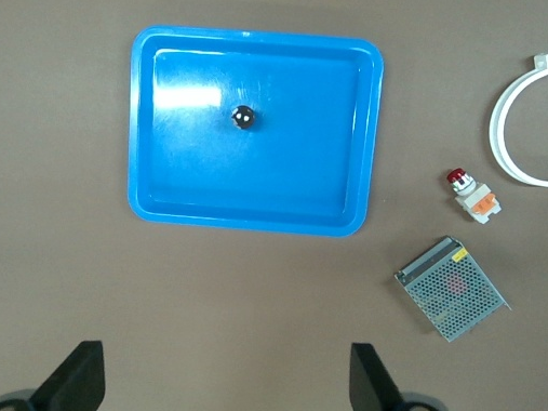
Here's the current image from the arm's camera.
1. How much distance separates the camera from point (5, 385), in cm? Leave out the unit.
65.9
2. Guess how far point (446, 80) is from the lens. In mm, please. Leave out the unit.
589
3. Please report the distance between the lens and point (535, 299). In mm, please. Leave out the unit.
646
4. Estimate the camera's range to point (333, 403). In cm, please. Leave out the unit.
67.2
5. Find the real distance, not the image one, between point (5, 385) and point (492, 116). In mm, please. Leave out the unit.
856
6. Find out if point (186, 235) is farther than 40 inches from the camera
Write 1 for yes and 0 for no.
0
